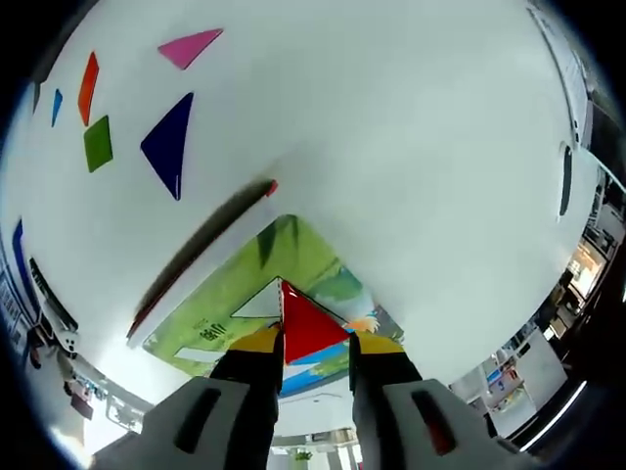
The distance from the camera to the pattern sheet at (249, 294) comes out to 10.5 centimetres.
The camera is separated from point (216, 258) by 8.8 centimetres.
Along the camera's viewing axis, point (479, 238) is 13.9 centimetres out.
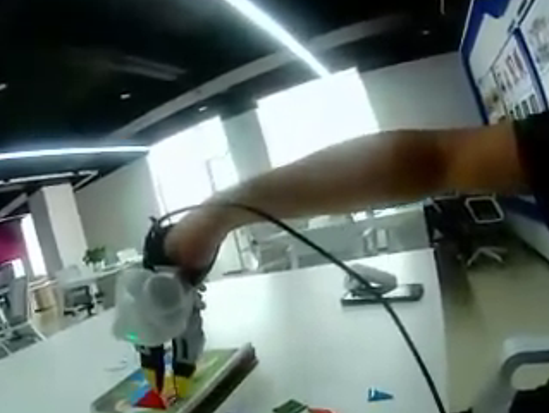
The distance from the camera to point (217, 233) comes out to 37.0 centimetres.
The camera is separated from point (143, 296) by 31.6 centimetres.
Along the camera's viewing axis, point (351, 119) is 411.5 centimetres out.
